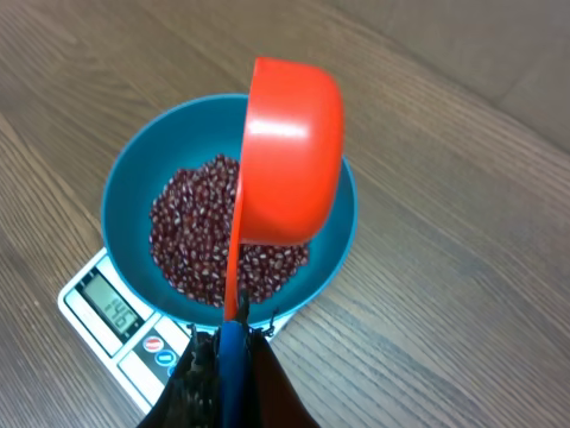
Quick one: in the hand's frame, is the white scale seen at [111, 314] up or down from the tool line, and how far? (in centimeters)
13.5cm down

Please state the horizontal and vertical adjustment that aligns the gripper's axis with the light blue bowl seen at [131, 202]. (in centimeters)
8.2cm left; 4.1cm down

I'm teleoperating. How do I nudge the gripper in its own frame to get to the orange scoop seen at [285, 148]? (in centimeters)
1.3cm right; 4.2cm up; 3.7cm forward

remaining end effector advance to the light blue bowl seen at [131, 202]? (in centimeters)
Around 19.0cm

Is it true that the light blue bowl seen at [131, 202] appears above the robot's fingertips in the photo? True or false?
True

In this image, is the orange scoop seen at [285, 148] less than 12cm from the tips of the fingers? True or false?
True

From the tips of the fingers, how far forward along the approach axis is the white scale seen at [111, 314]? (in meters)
Around 0.179m

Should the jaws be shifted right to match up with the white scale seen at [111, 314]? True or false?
False

